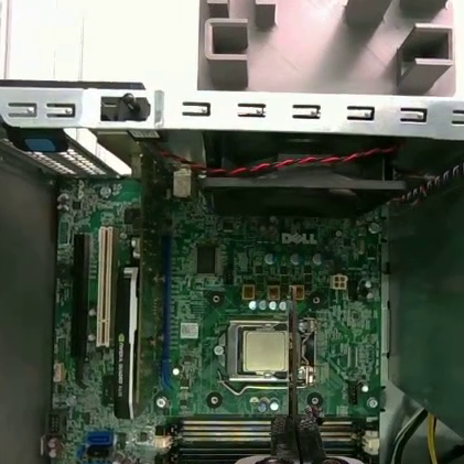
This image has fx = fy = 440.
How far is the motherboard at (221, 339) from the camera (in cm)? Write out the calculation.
Actual size ≈ 24.3 cm
Edge pixels: (55, 339), (380, 339)
Apparent size = 380 - 55 = 325 px
Distance from the camera = focal length * actual size / apparent size = 440 * 24.3 / 325 = 32.9 cm
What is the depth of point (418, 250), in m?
0.283
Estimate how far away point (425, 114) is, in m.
0.179
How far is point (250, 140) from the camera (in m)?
0.185
